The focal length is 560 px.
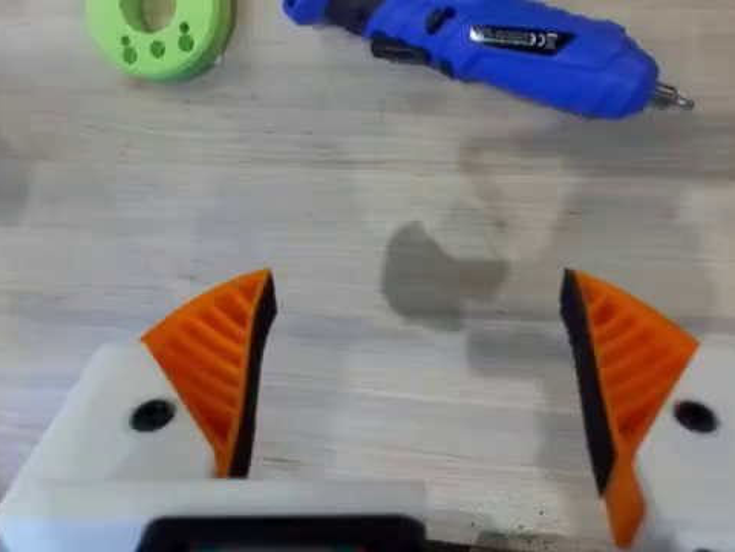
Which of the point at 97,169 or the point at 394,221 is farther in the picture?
the point at 97,169

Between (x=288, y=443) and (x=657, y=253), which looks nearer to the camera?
(x=657, y=253)

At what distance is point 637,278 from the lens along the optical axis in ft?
1.038

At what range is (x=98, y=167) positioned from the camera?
39.1cm

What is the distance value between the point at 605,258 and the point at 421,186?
4.63 inches

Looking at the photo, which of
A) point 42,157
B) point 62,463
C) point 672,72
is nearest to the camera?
point 62,463

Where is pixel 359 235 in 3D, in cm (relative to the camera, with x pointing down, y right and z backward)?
(-2.6, -0.5, -35.4)

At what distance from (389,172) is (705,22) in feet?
0.632

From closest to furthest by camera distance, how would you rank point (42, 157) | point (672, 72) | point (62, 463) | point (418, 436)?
1. point (62, 463)
2. point (672, 72)
3. point (418, 436)
4. point (42, 157)

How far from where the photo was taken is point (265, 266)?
1.225 ft

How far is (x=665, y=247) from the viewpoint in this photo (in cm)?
31.0

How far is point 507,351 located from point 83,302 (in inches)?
11.62

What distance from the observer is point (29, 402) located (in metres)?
0.438

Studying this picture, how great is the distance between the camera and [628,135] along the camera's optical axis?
30.5 centimetres

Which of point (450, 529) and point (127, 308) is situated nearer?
point (450, 529)

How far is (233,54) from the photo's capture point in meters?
0.355

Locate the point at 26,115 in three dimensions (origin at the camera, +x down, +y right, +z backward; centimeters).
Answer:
(-10.9, -22.9, -39.8)

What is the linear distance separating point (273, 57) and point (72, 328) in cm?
23.9

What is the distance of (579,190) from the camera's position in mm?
317

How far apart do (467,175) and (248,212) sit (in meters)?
0.143

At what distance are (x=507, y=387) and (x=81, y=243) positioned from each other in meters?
0.304

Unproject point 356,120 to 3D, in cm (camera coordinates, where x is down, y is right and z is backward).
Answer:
(-9.5, -0.7, -34.3)

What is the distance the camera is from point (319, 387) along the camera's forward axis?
378 millimetres
